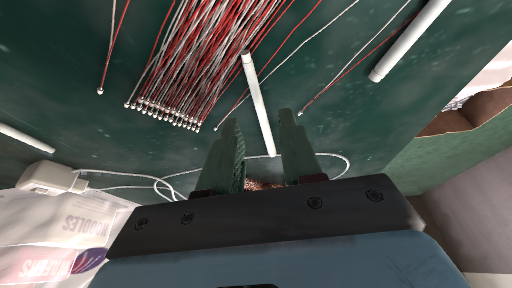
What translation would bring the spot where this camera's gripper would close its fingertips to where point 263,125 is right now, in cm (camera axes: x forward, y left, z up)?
(6.2, -0.5, 0.8)

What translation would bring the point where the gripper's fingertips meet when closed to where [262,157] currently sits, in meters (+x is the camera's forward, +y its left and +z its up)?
(0.148, -0.007, -0.034)

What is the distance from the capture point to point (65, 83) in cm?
16.6

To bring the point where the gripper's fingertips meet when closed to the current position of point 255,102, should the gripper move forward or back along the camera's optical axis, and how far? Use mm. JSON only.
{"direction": "forward", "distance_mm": 32}

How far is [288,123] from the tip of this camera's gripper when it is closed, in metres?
0.036

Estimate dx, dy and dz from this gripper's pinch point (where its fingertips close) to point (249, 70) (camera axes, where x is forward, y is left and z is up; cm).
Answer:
(0.1, 0.9, 4.8)

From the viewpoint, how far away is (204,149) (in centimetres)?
27.0

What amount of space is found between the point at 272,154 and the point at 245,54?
156mm

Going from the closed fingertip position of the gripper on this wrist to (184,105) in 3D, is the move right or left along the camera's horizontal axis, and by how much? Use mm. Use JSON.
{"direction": "left", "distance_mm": 78}

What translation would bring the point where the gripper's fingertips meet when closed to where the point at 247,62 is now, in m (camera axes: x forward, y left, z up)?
(-0.005, 0.010, 0.052)

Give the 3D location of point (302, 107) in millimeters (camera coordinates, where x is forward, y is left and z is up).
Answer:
(211, -52, 41)

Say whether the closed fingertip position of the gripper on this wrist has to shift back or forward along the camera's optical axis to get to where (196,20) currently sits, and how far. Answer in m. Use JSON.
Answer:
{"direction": "back", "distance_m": 0.024}

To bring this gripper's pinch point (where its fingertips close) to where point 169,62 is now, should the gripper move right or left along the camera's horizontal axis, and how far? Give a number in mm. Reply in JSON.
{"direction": "left", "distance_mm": 73}

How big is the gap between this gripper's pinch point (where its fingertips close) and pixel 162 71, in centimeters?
9.6

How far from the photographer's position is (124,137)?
234mm

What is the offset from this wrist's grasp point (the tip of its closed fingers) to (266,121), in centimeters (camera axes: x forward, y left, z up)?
(5.8, -0.8, 1.3)

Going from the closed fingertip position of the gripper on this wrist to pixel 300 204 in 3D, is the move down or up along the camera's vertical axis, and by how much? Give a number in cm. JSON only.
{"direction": "down", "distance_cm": 3.2}

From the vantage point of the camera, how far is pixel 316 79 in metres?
0.180
